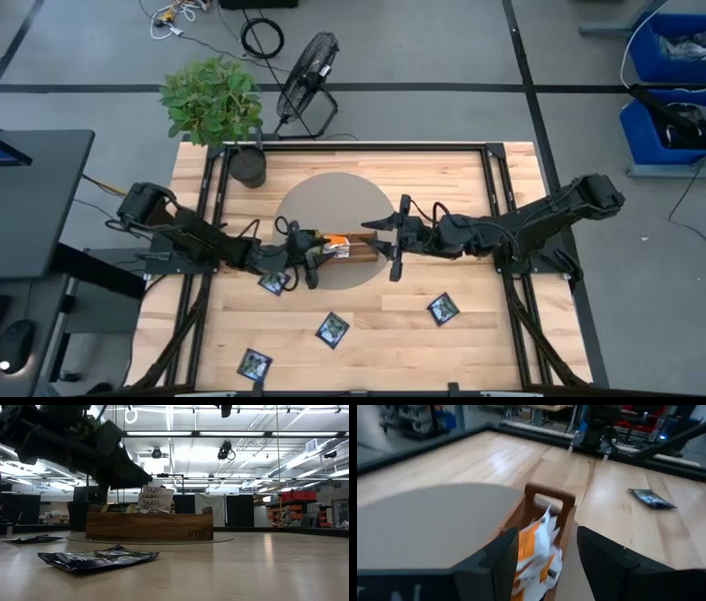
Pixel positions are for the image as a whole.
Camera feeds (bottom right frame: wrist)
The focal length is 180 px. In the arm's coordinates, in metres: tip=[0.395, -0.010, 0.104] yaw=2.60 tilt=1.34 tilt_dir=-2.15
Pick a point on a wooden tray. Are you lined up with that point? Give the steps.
Wooden tray: pixel (548, 494)
Spot straight below the gripper: (536, 578)
Offset right in the picture ≈ 0.018 m
Offset up in the picture ≈ 0.123 m
Picture right, in the arm's axes = (cos(yaw), sin(yaw)) = (cos(2.60), sin(2.60)) = (-0.857, 0.516)
Picture up, in the arm's axes = (-sin(yaw), cos(yaw)) = (-0.516, -0.857)
Move = offset right × picture right + offset up × picture up = 0.018 × (-0.857, 0.516) + 0.123 × (-0.516, -0.857) = (-0.079, -0.096) m
Target = tip + move = (0.395, -0.010) + (-0.079, -0.096) = (0.316, -0.106) m
Distance to move = √((-0.079)² + (-0.096)²) = 0.124 m
Lined up (within 0.02 m)? 0.124 ≥ 0.02, so no
